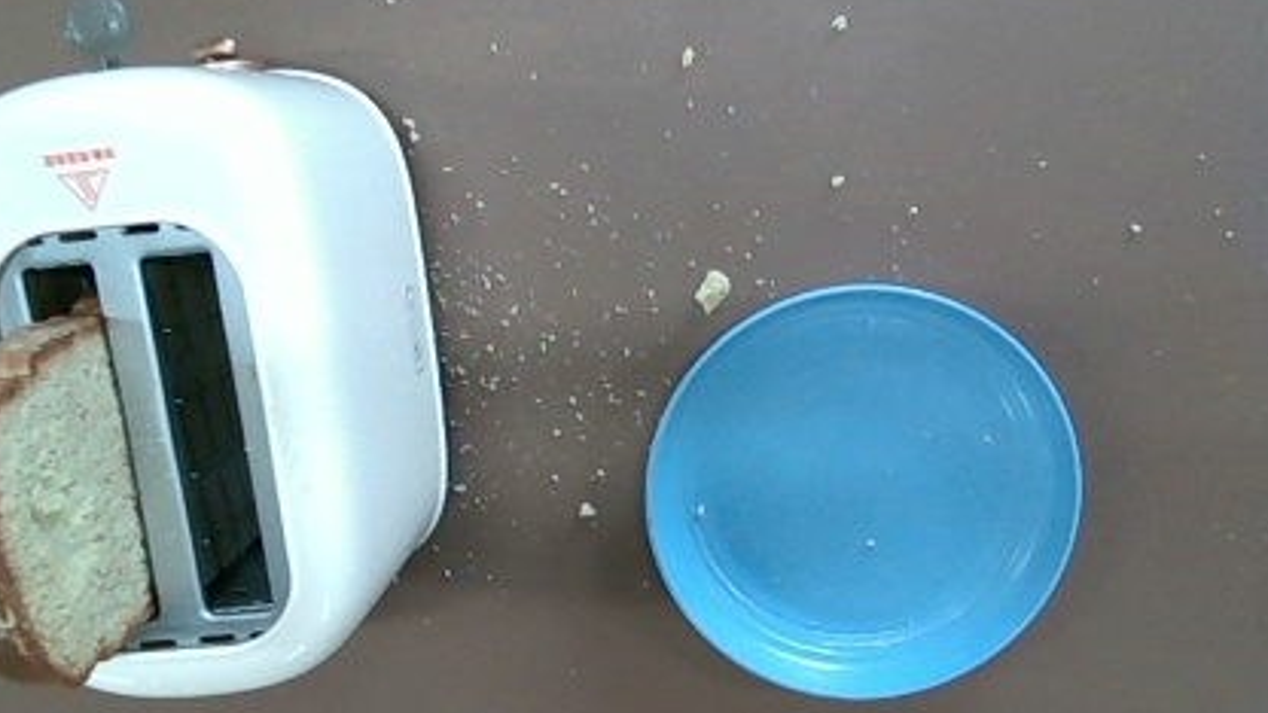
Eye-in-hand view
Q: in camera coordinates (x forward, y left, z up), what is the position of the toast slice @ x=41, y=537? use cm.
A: (35.4, 18.2, -5.4)
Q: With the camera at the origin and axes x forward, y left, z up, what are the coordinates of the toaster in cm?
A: (38.5, 13.7, 5.4)
